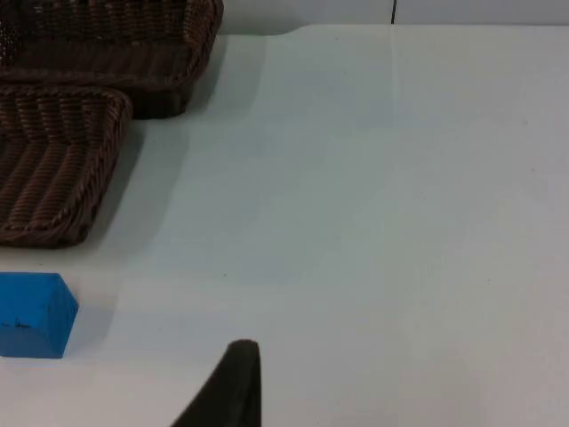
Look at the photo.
the surface at x=63, y=289 distance from viewpoint: 17.1 inches.
camera-to-blue cube at pixel x=33, y=316 distance: 15.8 inches.
the surface at x=428, y=381 camera depth: 16.0 inches.
